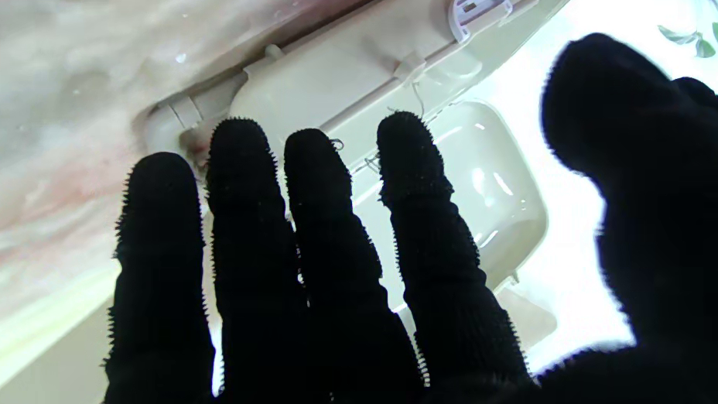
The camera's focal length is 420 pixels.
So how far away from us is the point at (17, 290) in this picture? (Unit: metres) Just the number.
0.326

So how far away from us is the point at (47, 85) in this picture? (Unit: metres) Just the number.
0.157

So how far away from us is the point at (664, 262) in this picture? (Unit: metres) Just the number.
0.060

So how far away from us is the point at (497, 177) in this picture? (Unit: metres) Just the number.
0.543

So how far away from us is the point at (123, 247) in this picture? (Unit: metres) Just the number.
0.104

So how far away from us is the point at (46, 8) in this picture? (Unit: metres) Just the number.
0.127

